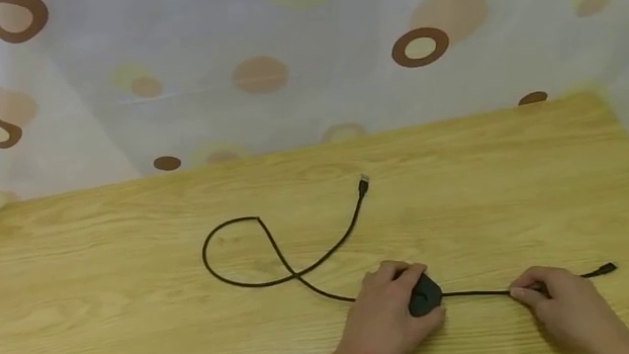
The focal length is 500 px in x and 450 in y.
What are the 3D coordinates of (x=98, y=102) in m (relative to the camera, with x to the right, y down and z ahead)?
(-0.287, -0.110, 0.635)

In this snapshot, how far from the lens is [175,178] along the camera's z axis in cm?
79.6

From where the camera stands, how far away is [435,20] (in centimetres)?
63.2

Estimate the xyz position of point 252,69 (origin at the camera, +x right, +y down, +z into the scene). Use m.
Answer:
(-0.083, -0.157, 0.642)

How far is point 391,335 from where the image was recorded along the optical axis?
20.78 inches

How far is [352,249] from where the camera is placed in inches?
27.13

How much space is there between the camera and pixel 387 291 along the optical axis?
1.835ft

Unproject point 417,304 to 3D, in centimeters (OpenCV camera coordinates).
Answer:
(11.4, 16.0, 60.0)

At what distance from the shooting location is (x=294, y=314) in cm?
64.2

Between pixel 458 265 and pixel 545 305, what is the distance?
0.381 feet

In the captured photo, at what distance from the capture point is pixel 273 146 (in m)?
0.794

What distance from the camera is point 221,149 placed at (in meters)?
0.782

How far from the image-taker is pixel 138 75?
1.997ft

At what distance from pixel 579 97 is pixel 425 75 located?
0.259m
